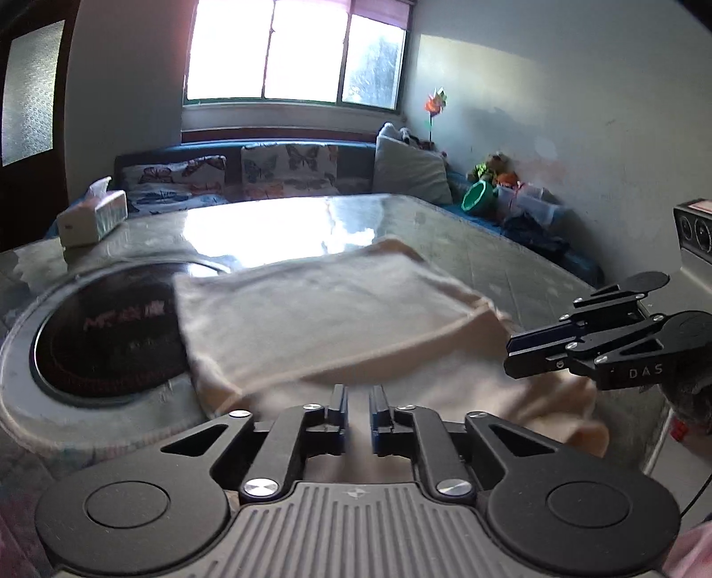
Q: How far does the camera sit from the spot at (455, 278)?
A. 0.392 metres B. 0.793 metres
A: A
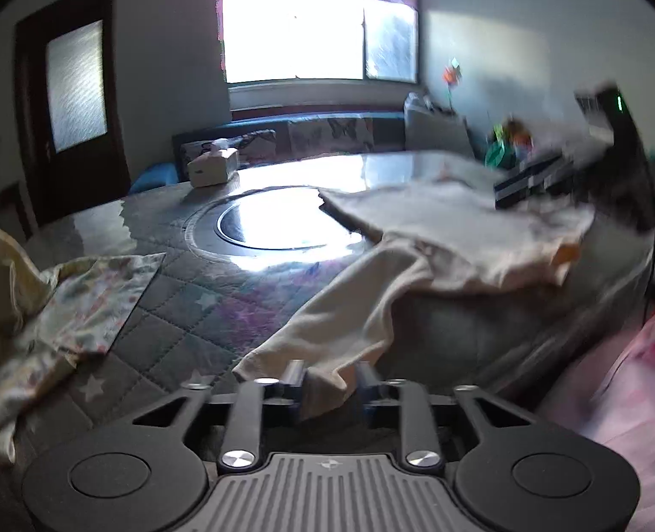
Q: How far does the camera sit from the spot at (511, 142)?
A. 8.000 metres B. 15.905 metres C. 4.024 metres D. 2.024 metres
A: D
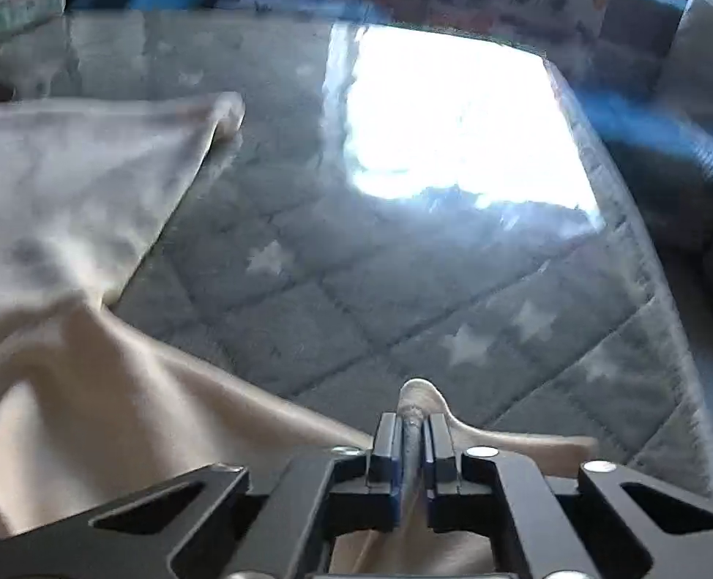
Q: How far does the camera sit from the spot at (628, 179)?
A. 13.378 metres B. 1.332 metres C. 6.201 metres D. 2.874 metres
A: B
